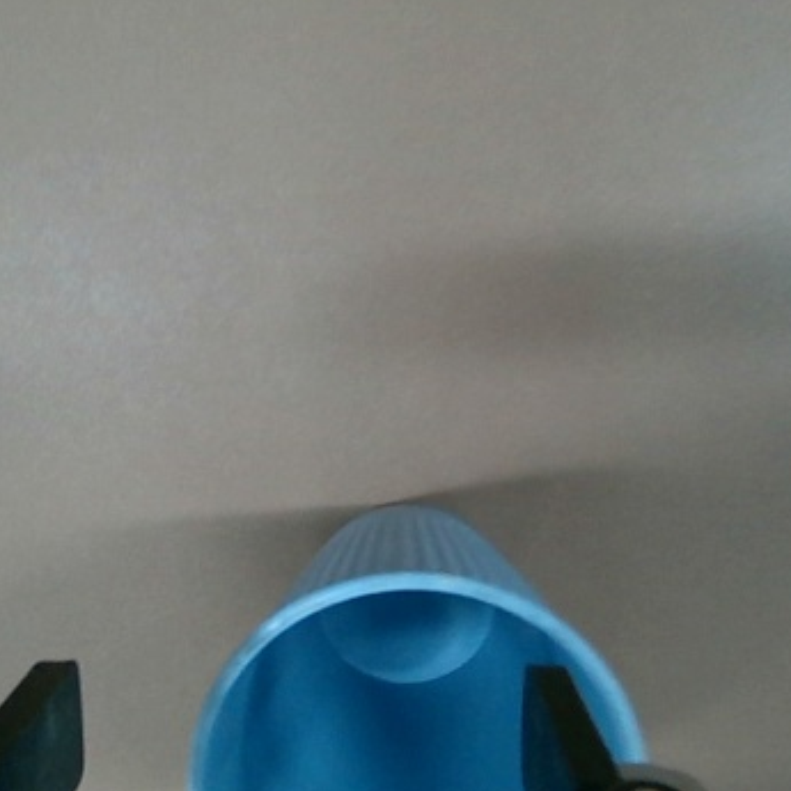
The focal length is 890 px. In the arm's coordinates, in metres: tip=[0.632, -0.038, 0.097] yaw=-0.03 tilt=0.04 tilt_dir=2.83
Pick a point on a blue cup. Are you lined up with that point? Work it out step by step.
Blue cup: pixel (356, 762)
Going straight down, the gripper lands at: (332, 586)
Gap right in the image: about 0.008 m
Gap up in the image: about -0.031 m
Image right, in the arm's axes = (cos(yaw), sin(yaw)) = (cos(-0.03), sin(-0.03)) = (1.000, -0.030)
Image up, in the arm's axes = (-sin(yaw), cos(yaw)) = (0.030, 1.000)
Move = gap right * image right + gap up * image up = 0.008 * (1.000, -0.030) + (-0.031) * (0.030, 1.000) = (0.007, -0.031) m
Target = tip + move = (0.632, -0.038) + (0.007, -0.031) = (0.639, -0.069) m
Distance to move = sqrt(0.007^2 + (-0.031)^2) = 0.032 m
Lined up (within 0.02 m)? 0.032 >= 0.02, so no
